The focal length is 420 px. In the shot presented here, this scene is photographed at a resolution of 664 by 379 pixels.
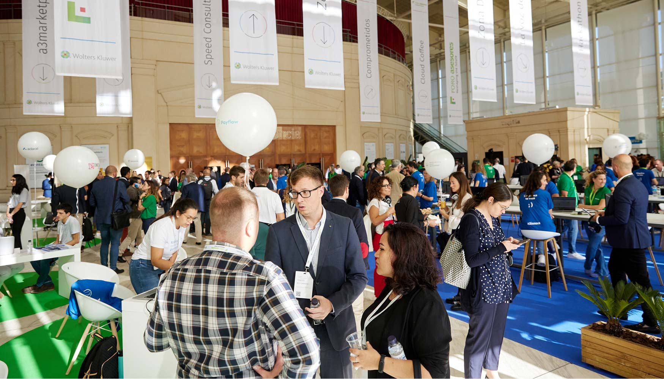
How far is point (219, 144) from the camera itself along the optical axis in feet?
57.6

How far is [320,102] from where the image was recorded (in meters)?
19.1

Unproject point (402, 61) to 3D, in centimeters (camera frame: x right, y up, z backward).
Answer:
(399, 721, -2364)

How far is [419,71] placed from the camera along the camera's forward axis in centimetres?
1002

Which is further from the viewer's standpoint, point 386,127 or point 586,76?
point 386,127

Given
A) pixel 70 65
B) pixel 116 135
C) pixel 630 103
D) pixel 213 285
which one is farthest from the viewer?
pixel 630 103

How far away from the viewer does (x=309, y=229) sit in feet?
7.91

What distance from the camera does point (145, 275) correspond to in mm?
3861

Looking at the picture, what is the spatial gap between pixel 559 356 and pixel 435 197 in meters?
4.91

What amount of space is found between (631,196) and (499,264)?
2.06 meters

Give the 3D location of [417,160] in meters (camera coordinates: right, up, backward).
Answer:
(4.49, 1.51, -22.06)

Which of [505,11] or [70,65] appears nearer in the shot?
[70,65]

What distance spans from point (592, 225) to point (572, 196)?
120 cm

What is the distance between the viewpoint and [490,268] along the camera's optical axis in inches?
115

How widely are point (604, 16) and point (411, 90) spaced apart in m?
9.98

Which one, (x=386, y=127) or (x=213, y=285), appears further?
(x=386, y=127)

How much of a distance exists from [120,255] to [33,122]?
35.0 ft

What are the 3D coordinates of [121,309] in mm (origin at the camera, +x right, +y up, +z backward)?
(-1666, -948, -3316)

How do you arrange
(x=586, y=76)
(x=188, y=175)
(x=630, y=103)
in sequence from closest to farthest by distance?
(x=586, y=76) < (x=188, y=175) < (x=630, y=103)

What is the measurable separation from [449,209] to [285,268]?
230 inches

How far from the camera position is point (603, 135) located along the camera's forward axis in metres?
16.8

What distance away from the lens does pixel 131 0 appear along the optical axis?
51.5ft

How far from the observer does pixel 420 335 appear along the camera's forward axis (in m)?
1.77
